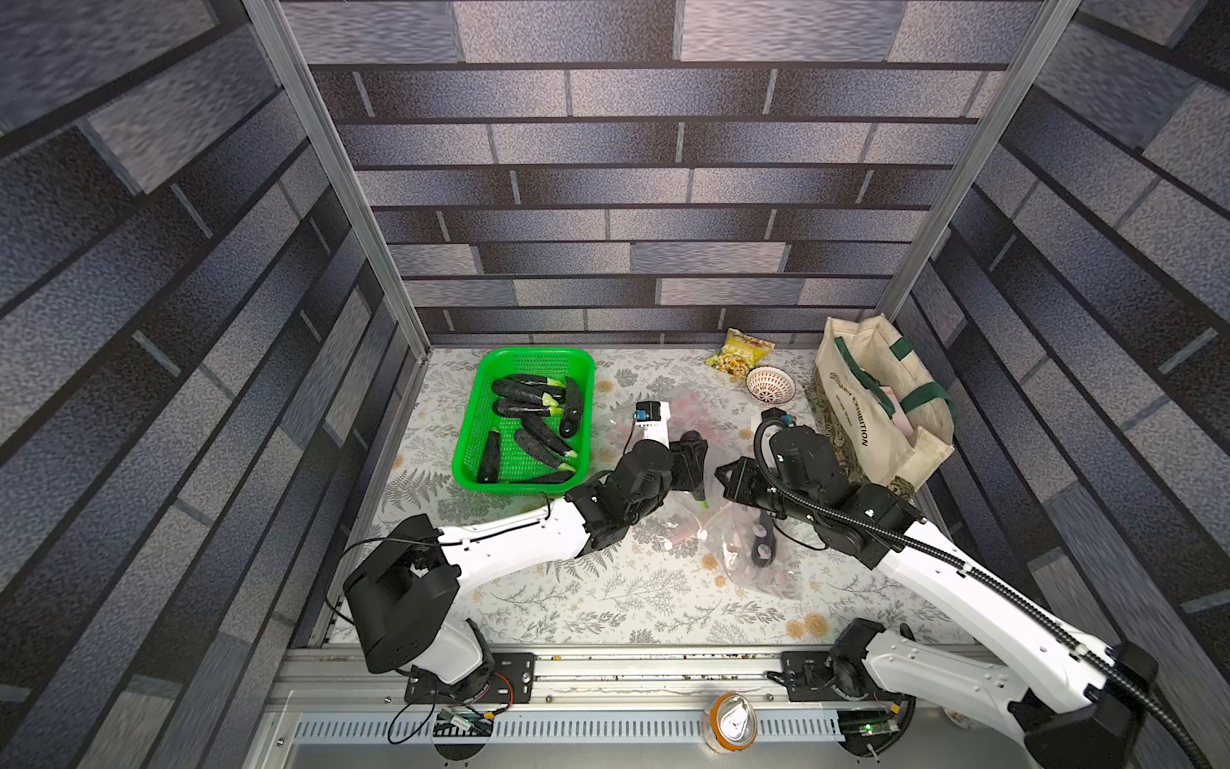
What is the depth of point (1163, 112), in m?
0.574
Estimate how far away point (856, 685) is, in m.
0.662
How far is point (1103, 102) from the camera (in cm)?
65.0
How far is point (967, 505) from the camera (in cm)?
91.3
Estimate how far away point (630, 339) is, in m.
1.269
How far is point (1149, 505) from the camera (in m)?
0.593
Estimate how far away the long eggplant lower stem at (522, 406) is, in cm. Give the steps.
Opposite edges: (494, 406), (549, 406)
Actual span ≈ 12.4 cm
Apparent span = 549 - 494 = 55 px
Focal length ≈ 460 px
Depth = focal length * actual span / apparent span = 460 * 12.4 / 55 = 103.7 cm
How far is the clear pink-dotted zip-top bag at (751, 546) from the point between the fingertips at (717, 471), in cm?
19.7
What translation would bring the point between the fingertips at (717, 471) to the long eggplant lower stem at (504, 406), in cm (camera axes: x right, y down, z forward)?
-42.3, -9.5, 30.2
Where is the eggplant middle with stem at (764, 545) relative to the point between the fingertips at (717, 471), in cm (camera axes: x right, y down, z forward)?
10.3, 14.9, 8.7
